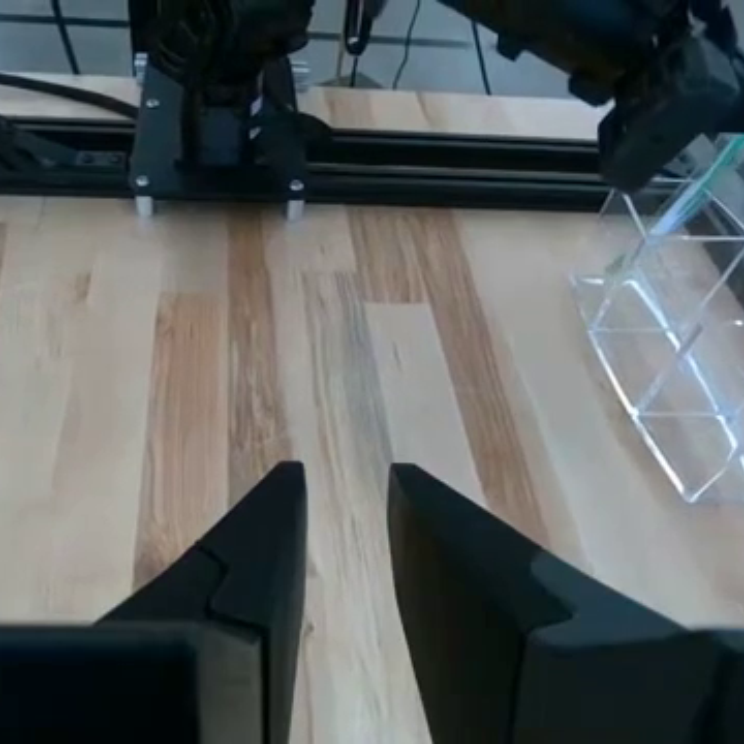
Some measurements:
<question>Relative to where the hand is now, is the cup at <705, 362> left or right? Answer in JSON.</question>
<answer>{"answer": "right"}</answer>
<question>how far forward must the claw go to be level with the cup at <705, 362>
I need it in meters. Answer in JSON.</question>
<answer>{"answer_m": 0.30}</answer>
